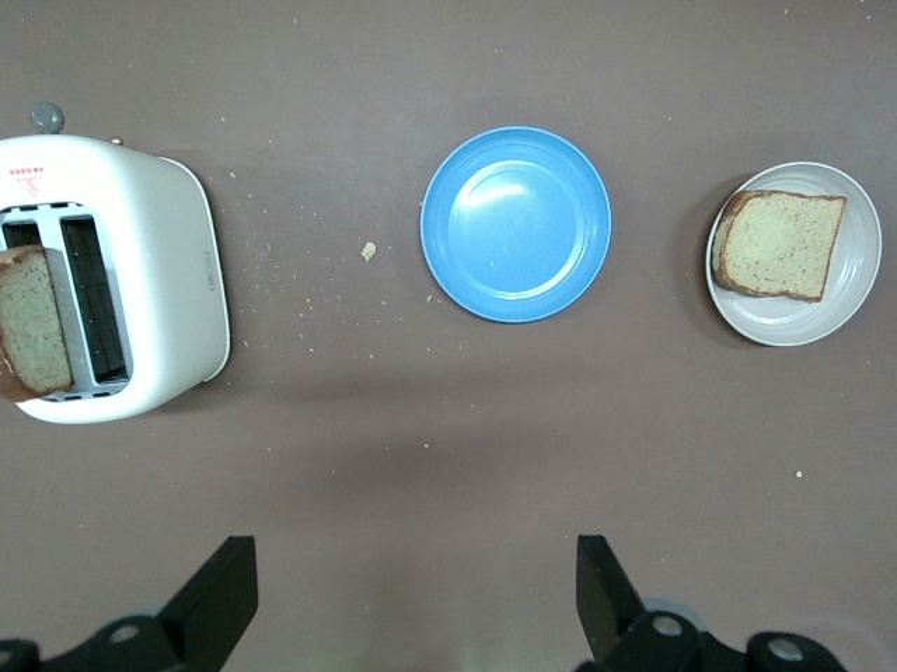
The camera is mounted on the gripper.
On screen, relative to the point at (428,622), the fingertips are higher.
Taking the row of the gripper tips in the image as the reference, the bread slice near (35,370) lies above it.
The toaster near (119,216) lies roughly 37.4 centimetres from the fingertips.
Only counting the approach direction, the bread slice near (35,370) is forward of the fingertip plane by 22.1 centimetres.
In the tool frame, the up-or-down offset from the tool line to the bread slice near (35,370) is 2.3 centimetres up.
